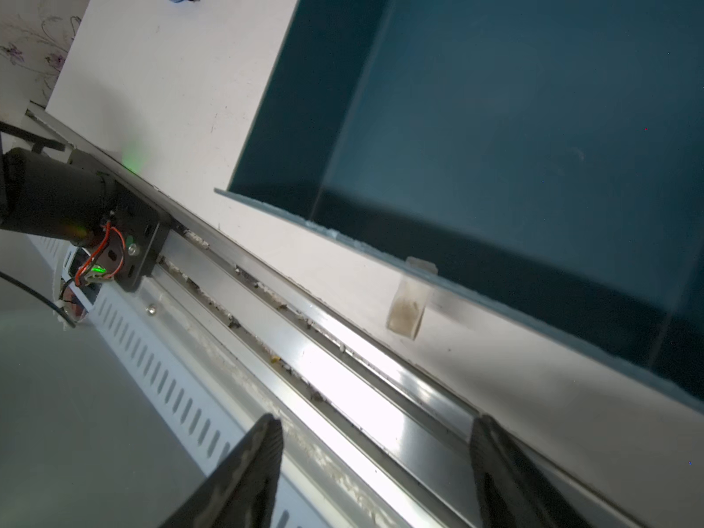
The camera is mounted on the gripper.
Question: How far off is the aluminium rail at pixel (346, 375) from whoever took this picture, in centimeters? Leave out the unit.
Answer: 16.5

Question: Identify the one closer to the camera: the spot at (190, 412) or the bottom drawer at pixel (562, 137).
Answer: bottom drawer at pixel (562, 137)

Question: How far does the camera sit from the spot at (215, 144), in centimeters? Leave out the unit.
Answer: 24.7

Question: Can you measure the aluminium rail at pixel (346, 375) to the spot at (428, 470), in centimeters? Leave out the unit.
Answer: 5.8

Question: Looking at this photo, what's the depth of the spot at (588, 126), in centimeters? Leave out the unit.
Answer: 12.5

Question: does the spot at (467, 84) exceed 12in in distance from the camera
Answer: no

